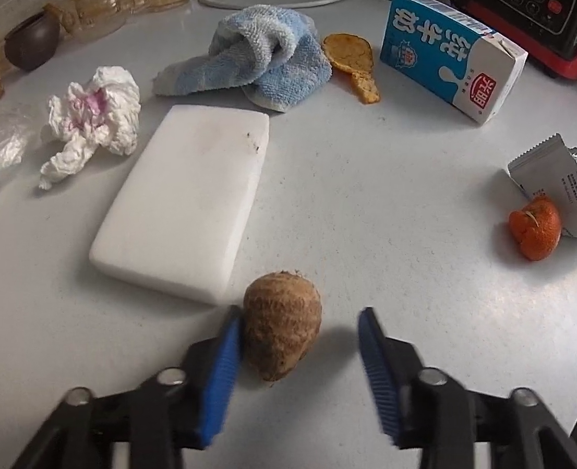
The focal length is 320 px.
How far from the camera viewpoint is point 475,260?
145 millimetres

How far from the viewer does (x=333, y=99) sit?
203 millimetres

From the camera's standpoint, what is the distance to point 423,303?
0.133 m

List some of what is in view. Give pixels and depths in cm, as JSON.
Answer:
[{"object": "taro root", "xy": [283, 332], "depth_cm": 10.2}, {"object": "tabletop", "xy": [358, 215], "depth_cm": 15.5}, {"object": "white block", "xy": [186, 202], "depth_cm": 13.4}]

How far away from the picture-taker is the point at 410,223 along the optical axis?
155 millimetres

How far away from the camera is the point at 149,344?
12.0 centimetres

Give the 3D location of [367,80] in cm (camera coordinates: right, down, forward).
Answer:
(5.5, -11.1, 20.6)

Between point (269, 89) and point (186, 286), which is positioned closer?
point (186, 286)

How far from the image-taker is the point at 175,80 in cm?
18.1

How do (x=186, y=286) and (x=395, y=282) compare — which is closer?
(x=186, y=286)

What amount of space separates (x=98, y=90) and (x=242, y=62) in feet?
0.286

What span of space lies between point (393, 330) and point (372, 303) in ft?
0.049

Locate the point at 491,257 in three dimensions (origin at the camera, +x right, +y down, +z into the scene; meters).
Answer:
(0.107, 0.012, 0.146)

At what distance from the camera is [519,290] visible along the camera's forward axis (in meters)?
0.137

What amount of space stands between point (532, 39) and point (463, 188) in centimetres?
33.5

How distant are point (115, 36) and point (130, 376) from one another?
1.129ft

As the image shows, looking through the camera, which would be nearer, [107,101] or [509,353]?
[509,353]

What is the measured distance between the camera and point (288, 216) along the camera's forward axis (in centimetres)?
15.4
